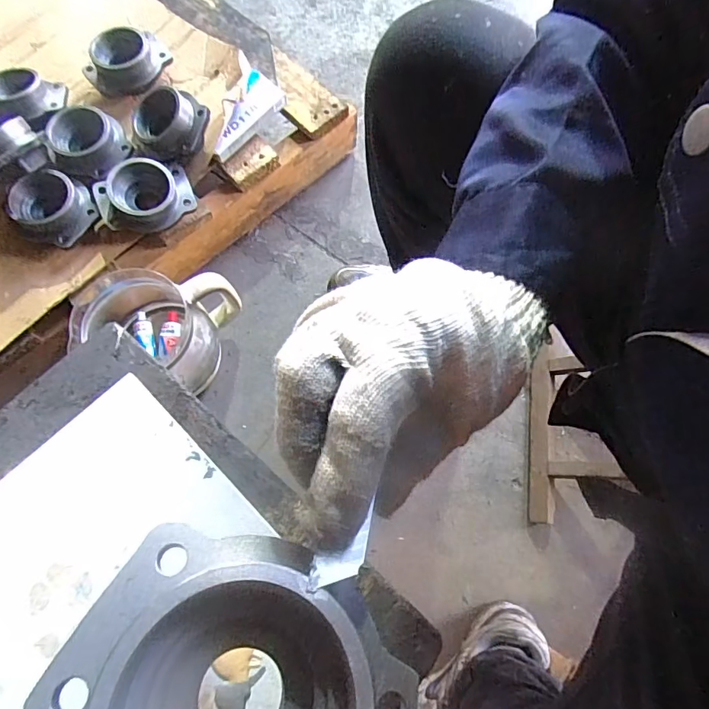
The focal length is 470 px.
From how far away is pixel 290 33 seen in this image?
978mm

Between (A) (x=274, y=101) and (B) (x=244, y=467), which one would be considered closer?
(B) (x=244, y=467)

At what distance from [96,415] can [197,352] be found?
202 millimetres

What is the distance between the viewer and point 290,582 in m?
0.16

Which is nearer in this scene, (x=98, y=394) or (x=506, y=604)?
(x=98, y=394)

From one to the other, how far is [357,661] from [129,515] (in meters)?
0.31

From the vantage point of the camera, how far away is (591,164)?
0.22 m

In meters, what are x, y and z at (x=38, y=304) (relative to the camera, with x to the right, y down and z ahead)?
(-0.415, -0.066, 0.612)

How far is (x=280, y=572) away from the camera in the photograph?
162 millimetres

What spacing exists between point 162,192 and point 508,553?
720mm

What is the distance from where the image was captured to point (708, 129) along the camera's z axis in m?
0.16

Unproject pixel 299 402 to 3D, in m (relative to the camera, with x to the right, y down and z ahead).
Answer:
(-0.020, 0.017, 0.167)

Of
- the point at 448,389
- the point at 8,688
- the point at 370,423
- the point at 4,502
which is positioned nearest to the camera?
the point at 370,423

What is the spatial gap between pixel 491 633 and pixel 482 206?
0.55 meters

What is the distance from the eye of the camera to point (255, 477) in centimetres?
42.5

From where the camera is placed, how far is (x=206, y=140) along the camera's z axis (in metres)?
0.69

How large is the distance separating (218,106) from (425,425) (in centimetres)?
67.5

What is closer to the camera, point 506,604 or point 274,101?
point 506,604

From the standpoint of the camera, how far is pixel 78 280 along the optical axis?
2.077ft

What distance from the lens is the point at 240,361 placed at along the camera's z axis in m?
0.74

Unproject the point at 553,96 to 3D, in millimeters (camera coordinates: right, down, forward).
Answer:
(100, -130, 235)

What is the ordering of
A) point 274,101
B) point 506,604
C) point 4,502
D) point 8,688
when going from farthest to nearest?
point 274,101
point 506,604
point 4,502
point 8,688

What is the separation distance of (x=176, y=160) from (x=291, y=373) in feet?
2.08
